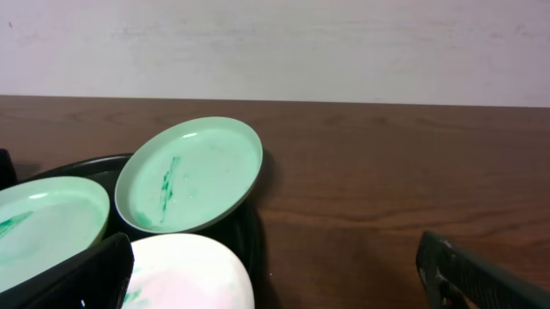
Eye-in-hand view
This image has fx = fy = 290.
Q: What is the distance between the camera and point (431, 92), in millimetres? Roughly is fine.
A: Point (431, 92) sits about 562 millimeters away.
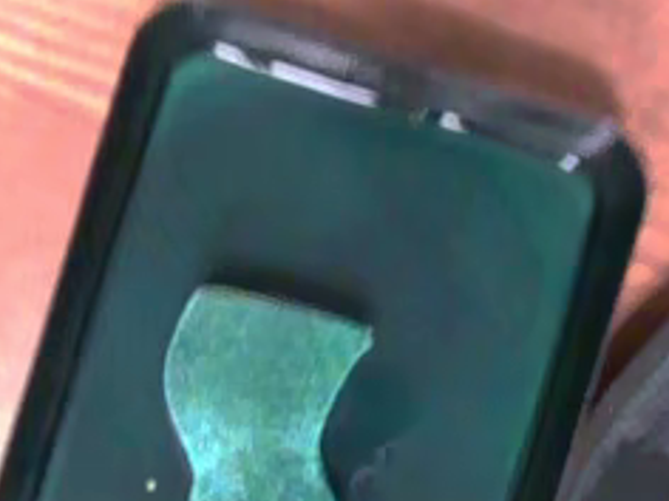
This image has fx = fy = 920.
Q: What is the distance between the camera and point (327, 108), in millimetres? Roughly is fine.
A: Point (327, 108) sits about 361 millimeters away.
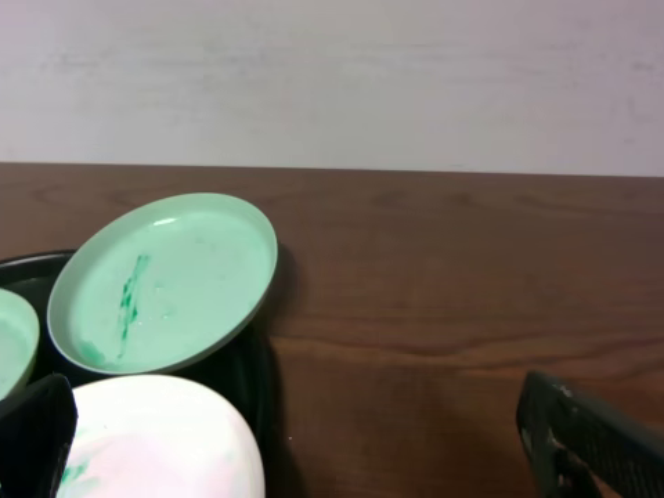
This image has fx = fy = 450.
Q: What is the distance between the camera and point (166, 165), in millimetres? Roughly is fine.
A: Point (166, 165) sits about 620 millimeters away.
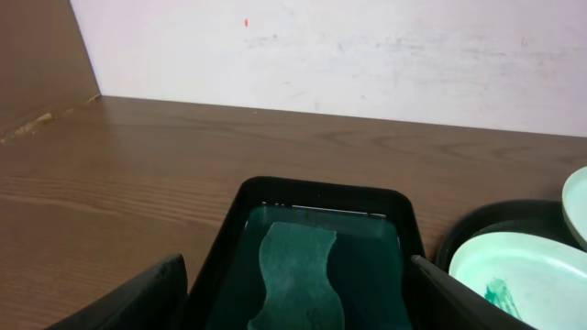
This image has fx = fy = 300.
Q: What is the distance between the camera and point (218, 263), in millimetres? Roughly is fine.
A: Point (218, 263) sits about 287 millimeters away.
